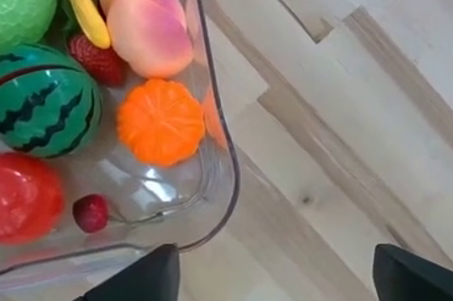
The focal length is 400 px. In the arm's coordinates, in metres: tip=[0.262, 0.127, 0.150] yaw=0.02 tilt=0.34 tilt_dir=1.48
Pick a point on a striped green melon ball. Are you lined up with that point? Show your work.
Striped green melon ball: at (38, 99)
Spot straight below the gripper: (256, 213)
Gap right in the image ≈ -0.113 m
Gap up in the image ≈ 0.062 m
Image right, in the arm's axes = (cos(yaw), sin(yaw)) = (cos(0.02), sin(0.02)) = (1.000, 0.020)
Image up, in the arm's axes = (-sin(yaw), cos(yaw)) = (-0.020, 1.000)
Move = gap right * image right + gap up * image up = -0.113 * (1.000, 0.020) + 0.062 * (-0.020, 1.000) = (-0.114, 0.060) m
New position = tip + move = (0.262, 0.127) + (-0.114, 0.060) = (0.148, 0.187) m
Distance to move = sqrt((-0.114)^2 + 0.060^2) = 0.129 m
Lined up (within 0.02 m)? 0.129 >= 0.02, so no
